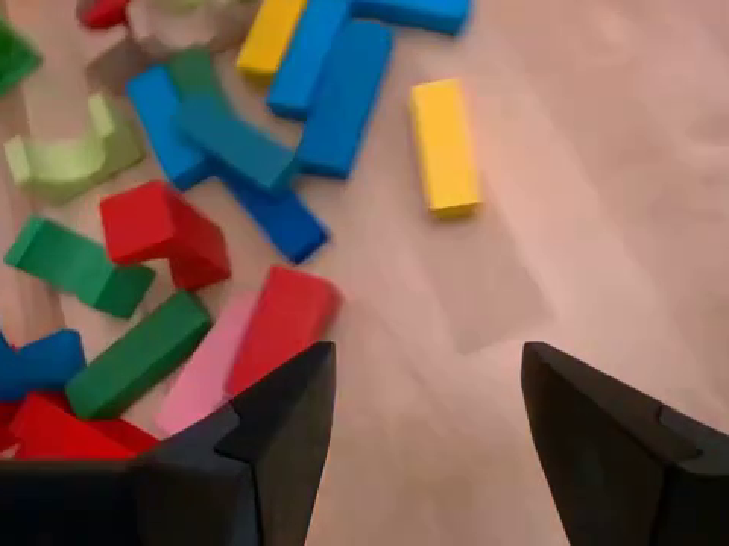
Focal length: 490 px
Relative to the camera, the yellow bar at column 444, row 149 sits at a depth of 24.5 cm.
The additional distance from the camera to the surface at column 154, row 302, beyond the surface at column 81, row 433, is 4.6 cm.
Measured from the camera, the surface at column 3, row 158 is 30.8 cm away.
